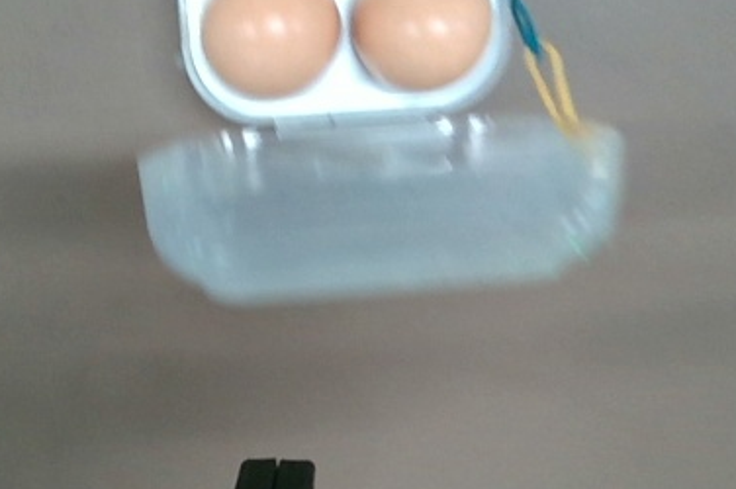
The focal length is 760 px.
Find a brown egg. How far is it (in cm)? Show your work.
Location: (421, 14)
Edge pixels: (353, 22), (490, 22)
Apparent span = 490 − 353 = 137 px
Real span ≈ 4.0 cm
Distance = focal length × real span ÷ apparent span = 760 × 4.0 ÷ 137 = 22.2 cm
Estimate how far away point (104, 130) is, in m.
0.269
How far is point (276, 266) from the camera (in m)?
0.169
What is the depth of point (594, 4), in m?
0.268
